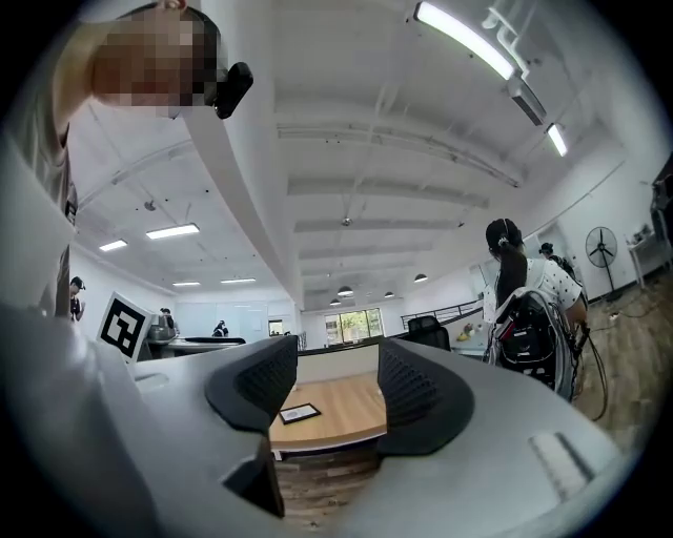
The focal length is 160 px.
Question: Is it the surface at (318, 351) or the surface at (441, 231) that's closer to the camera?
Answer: the surface at (318, 351)

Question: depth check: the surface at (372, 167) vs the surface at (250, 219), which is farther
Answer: the surface at (372, 167)

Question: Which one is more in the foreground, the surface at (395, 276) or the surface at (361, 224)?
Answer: the surface at (361, 224)

